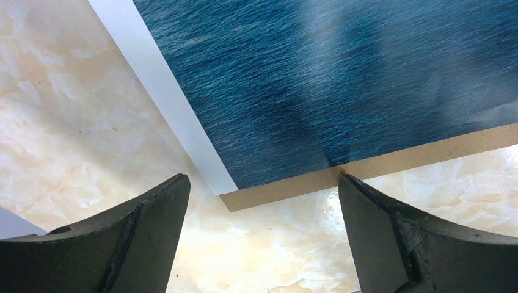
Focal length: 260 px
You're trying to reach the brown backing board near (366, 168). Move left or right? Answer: Right
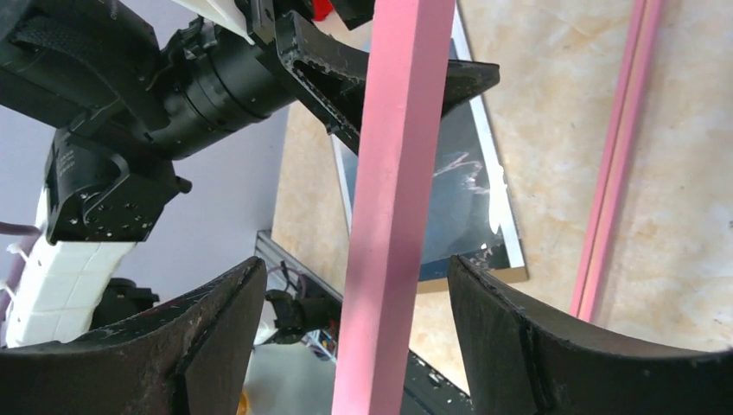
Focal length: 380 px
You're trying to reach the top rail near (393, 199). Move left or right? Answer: Right
